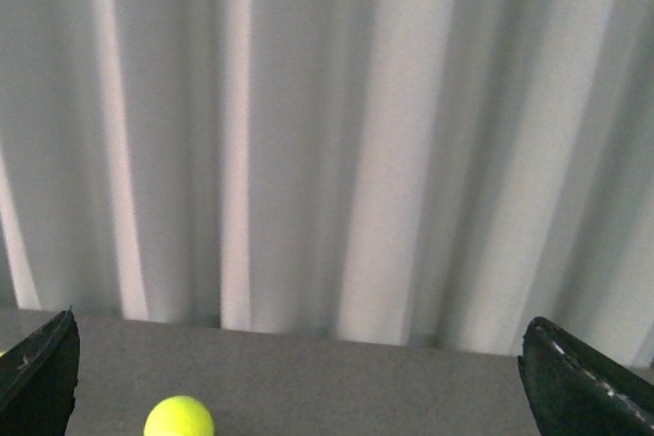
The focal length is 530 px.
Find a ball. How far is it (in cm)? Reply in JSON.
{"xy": [181, 427], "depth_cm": 49.7}
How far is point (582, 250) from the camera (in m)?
0.630
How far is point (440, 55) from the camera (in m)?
0.529
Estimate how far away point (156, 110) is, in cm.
59.3
